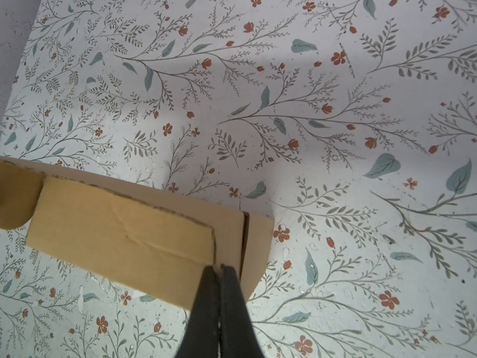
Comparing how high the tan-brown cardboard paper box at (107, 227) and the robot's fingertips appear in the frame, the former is higher.
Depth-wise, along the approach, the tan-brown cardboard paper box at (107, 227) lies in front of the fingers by 4 centimetres.
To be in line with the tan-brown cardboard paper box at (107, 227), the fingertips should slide 7 centimetres left.
